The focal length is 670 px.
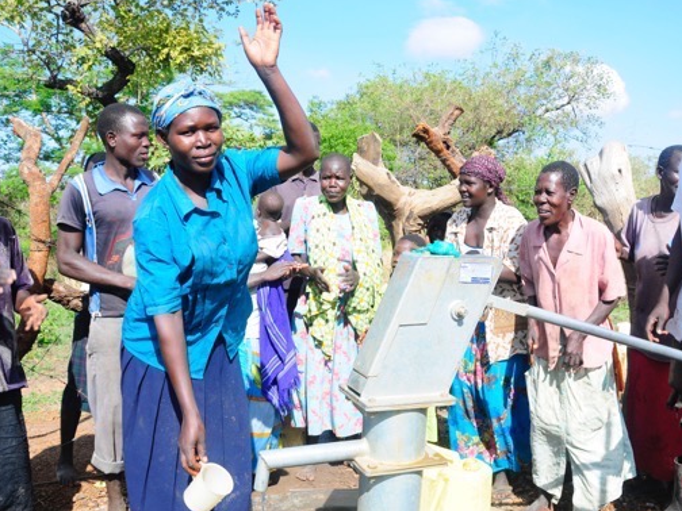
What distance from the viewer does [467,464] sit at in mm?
2034

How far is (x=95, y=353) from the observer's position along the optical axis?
2.85 meters

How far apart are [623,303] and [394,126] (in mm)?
13415

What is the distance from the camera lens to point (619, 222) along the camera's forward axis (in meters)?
4.45

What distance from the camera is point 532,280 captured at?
3.45m

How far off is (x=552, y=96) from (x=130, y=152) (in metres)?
20.2

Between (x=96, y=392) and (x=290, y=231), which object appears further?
(x=290, y=231)

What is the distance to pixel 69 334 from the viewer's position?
8109mm

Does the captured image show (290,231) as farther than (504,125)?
No

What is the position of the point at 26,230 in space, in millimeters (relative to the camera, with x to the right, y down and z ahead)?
(-5731, -457, 12168)

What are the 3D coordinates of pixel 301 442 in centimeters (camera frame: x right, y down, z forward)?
(-25, 116, 414)

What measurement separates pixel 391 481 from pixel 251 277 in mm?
2347

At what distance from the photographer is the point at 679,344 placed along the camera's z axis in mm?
2849

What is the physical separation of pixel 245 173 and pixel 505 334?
7.11ft

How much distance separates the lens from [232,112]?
20006mm

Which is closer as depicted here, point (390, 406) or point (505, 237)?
point (390, 406)

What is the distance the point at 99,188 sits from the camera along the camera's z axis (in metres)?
2.88

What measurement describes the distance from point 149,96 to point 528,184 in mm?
8978

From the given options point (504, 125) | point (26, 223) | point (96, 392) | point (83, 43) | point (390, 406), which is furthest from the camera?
point (504, 125)

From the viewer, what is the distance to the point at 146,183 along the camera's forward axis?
9.97 feet

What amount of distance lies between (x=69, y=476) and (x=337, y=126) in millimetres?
16099

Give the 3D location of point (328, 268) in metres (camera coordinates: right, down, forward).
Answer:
(-0.07, 0.07, 3.76)

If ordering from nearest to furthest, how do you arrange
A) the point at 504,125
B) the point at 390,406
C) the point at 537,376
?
the point at 390,406 < the point at 537,376 < the point at 504,125
